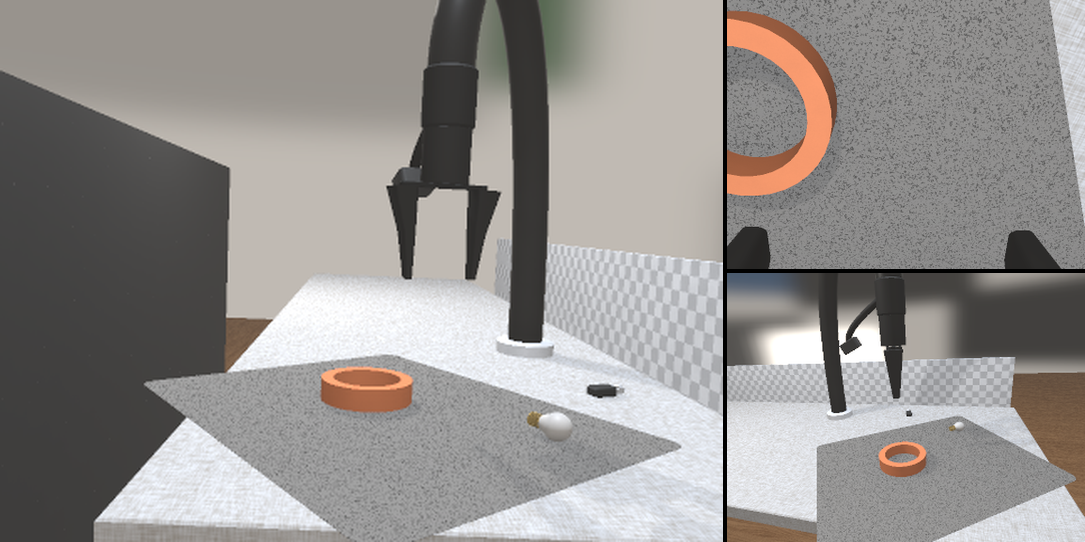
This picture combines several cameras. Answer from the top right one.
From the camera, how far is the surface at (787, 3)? Seen from the camera, the surface at (787, 3) lies at a depth of 22.9 centimeters.
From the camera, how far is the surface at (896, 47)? Seen from the camera, the surface at (896, 47) lies at a depth of 24.0 centimeters.
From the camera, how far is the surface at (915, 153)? Seen from the camera, the surface at (915, 153) lies at a depth of 26.9 centimeters.
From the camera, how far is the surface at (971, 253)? Seen from the camera, the surface at (971, 253) lies at a depth of 30.4 centimeters.
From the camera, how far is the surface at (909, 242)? Seen from the camera, the surface at (909, 242) lies at a depth of 29.8 centimeters.
